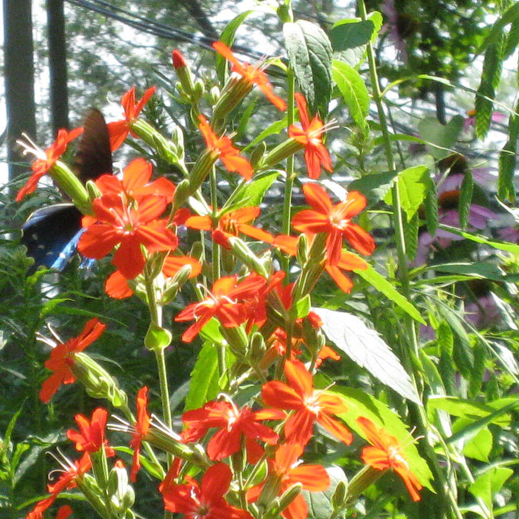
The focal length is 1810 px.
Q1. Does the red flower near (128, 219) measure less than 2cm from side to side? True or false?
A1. false

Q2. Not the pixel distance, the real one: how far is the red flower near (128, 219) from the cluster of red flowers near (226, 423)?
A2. approximately 10.9cm

